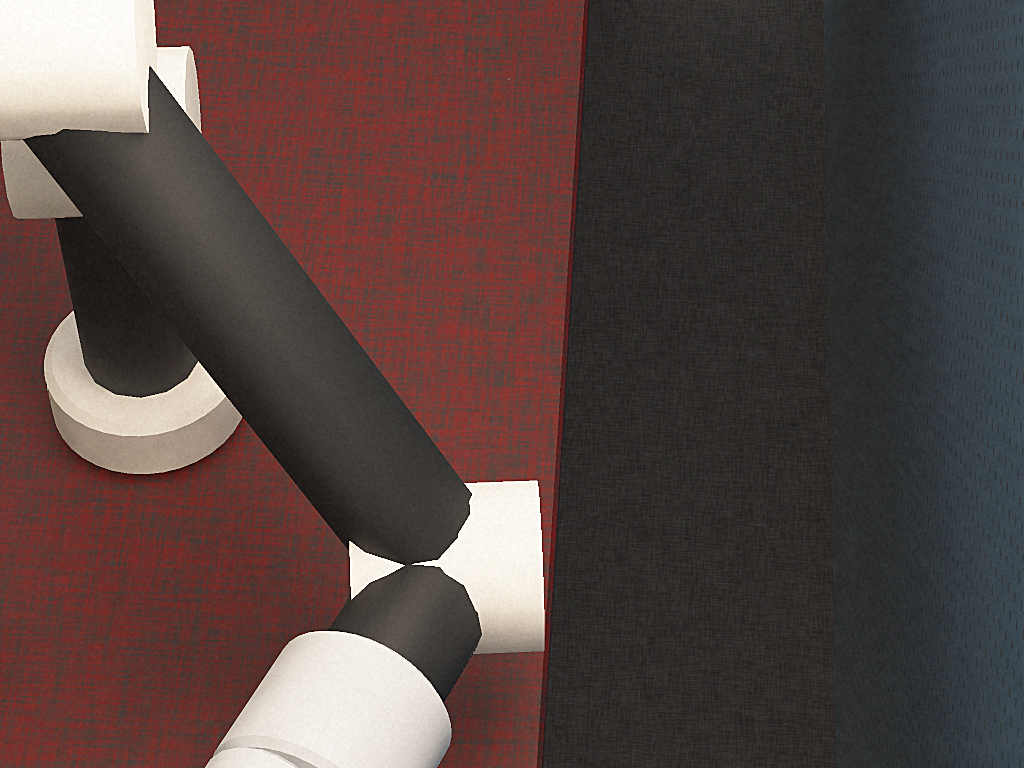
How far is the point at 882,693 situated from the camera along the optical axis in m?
1.660

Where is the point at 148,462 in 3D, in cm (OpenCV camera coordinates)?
(-15.9, 3.4, 120.2)

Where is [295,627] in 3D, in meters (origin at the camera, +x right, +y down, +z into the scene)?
(-0.091, 0.103, 1.161)

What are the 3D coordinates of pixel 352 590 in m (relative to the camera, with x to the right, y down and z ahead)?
(-0.060, 0.077, 1.031)

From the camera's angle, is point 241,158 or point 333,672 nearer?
point 333,672

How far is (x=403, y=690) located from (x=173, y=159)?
8.09 inches

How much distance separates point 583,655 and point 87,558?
2.969 feet

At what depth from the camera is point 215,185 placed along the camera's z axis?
961 millimetres

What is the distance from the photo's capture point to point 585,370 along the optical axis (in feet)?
7.291

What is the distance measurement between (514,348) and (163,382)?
0.545 feet

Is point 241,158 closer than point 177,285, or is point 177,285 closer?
point 177,285

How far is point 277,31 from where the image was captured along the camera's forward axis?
1.390 meters

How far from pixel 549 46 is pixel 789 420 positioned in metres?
0.855

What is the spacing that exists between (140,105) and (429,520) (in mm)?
202

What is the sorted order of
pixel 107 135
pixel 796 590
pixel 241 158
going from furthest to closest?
pixel 796 590
pixel 241 158
pixel 107 135

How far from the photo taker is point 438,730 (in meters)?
0.994

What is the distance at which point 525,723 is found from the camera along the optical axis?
1130 millimetres

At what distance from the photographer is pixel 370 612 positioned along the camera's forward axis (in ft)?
3.330

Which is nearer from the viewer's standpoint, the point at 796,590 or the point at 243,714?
the point at 243,714

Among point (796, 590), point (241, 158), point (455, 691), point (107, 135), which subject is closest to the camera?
point (107, 135)

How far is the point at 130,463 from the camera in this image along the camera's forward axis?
1203mm

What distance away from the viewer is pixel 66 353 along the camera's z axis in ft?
3.976

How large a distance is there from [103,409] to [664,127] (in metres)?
1.263
